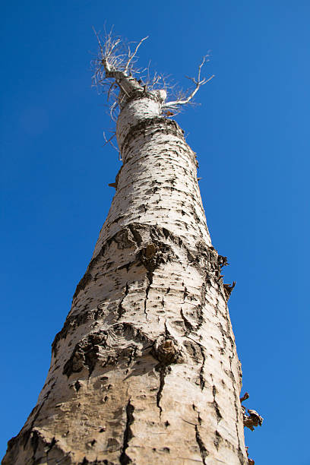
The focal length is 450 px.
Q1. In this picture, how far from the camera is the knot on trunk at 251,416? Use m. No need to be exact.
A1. That's 0.65 m.

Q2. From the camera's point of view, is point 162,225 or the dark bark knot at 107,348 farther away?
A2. Point 162,225 is deeper.

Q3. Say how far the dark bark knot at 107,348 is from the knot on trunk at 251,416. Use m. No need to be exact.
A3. I'd say 0.28 m.

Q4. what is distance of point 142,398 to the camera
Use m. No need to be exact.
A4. The depth is 0.45 m.

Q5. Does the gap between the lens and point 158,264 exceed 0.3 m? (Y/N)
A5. Y.

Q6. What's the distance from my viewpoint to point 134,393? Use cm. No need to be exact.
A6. 45 cm or so.

